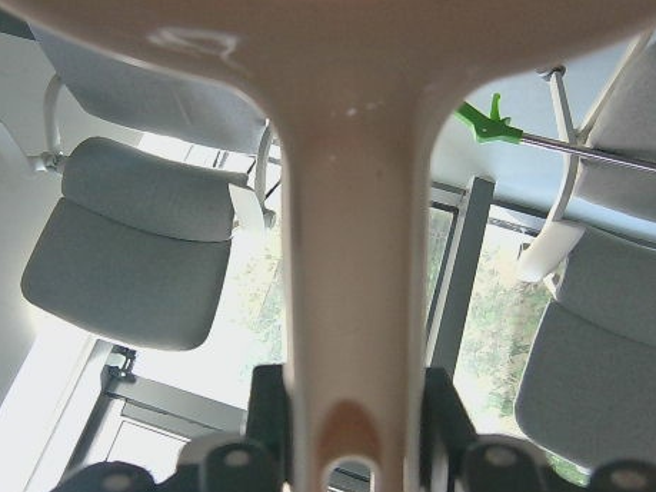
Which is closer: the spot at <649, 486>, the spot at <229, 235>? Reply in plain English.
It looks like the spot at <649, 486> is nearer.

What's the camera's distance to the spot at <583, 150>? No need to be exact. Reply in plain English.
It's about 116 cm away.

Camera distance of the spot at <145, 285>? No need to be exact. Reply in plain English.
Roughly 176 cm.

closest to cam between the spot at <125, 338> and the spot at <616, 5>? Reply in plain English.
It's the spot at <616, 5>.

